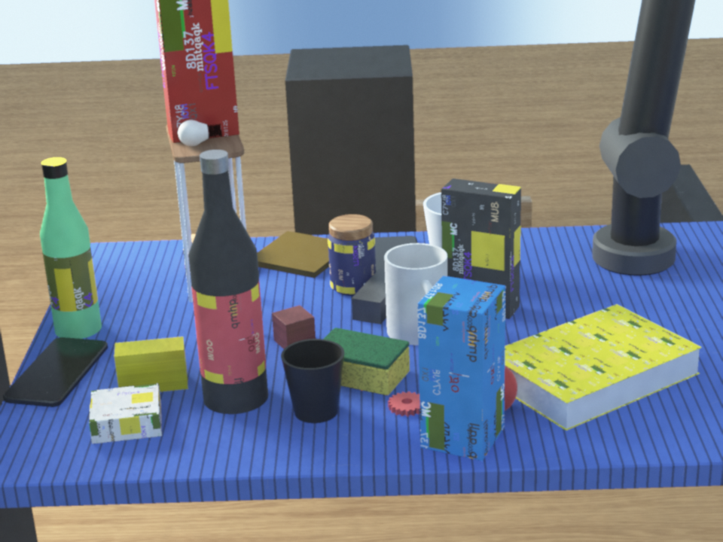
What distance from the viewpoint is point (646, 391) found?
1494 mm

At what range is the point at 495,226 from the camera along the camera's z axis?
64.28 inches

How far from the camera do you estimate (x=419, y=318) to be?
1347 millimetres

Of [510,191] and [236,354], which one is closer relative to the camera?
[236,354]

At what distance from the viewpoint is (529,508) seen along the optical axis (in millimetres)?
2785

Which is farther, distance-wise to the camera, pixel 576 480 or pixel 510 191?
pixel 510 191

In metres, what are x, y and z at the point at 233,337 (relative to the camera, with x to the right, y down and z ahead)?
(-0.142, 0.074, 1.453)

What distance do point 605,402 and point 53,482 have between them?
606 millimetres

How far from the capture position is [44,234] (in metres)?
1.625

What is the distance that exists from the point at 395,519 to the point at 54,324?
1265mm

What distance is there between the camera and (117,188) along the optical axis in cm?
458.4

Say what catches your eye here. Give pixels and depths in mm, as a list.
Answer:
- gear (404,403): 1486 mm
- block (293,326): 1610 mm

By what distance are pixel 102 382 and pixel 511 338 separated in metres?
0.504

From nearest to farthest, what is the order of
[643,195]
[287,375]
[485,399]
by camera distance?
[485,399], [287,375], [643,195]

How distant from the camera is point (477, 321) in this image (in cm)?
131.9

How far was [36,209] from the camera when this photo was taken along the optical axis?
4434 mm

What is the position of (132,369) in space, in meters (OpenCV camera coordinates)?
(-0.268, 0.115, 1.529)

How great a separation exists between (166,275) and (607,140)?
0.637 meters
